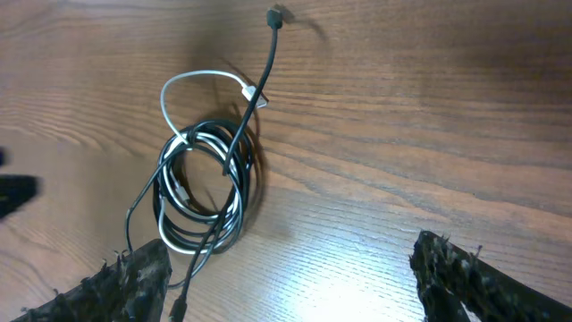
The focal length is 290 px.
Relative to the camera, the spot at pixel (385, 182) sits at a depth of 232 millimetres.
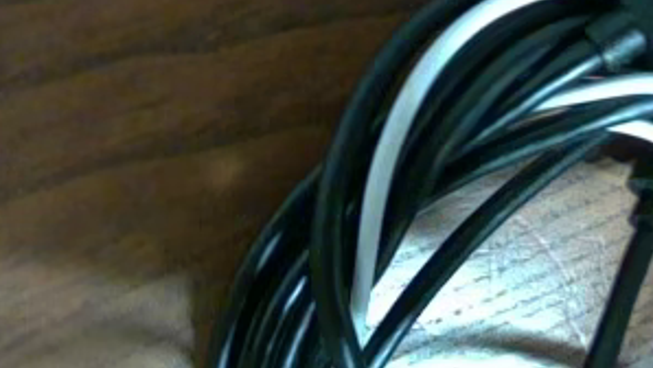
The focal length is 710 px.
Relative to the camera, the spot at pixel (93, 95) sits at a depth of 117 millimetres.
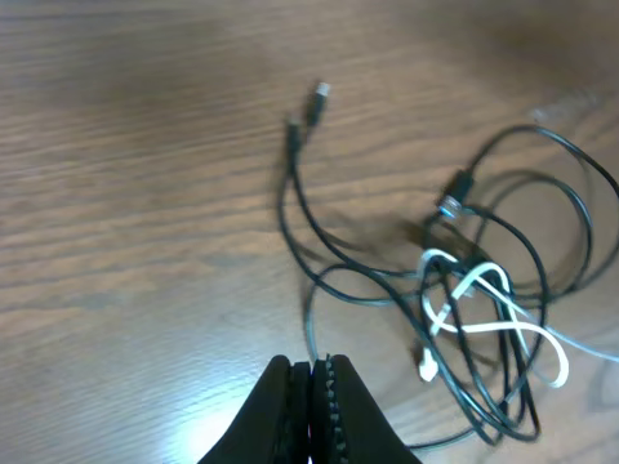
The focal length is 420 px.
Relative to the camera, the spot at pixel (107, 108) sits at a depth of 285 millimetres.
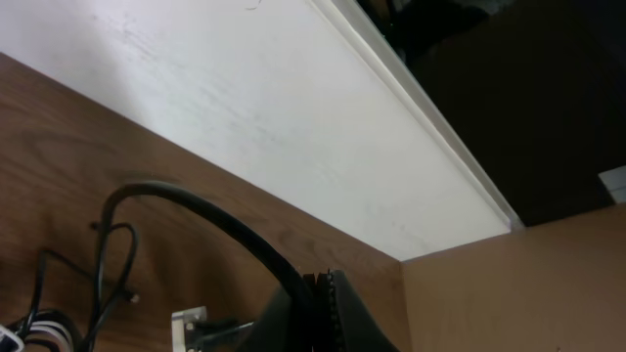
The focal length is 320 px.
Relative to the camera, the spot at pixel (579, 166) sits at a depth of 754 millimetres.
